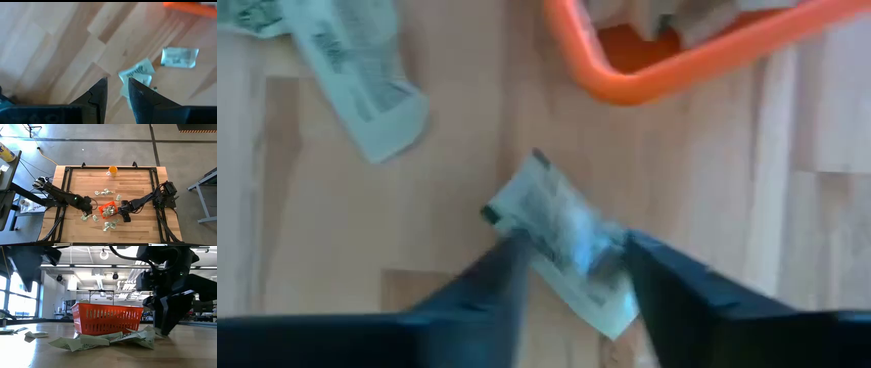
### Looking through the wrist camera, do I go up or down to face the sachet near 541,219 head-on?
up

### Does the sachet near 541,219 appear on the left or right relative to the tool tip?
left

